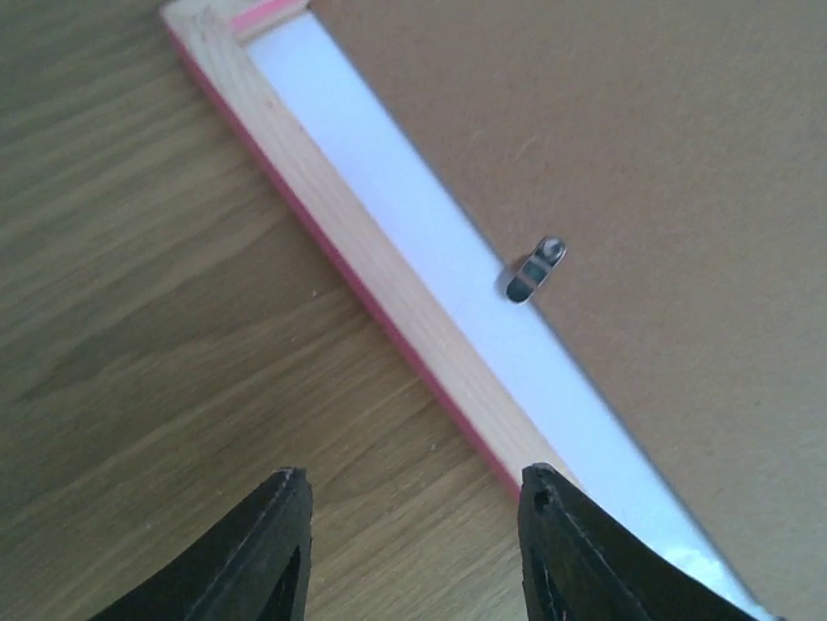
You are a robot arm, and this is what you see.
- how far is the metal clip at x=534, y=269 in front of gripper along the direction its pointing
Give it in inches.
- 3.3 in.
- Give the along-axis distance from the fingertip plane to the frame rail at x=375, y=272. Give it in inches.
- 2.6 in.
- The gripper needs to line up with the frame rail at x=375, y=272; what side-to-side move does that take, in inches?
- Left: 0.4 in.
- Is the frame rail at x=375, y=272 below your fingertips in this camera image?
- No.
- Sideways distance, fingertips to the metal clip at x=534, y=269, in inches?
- Right: 1.5 in.
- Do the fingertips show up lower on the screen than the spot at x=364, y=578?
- No.
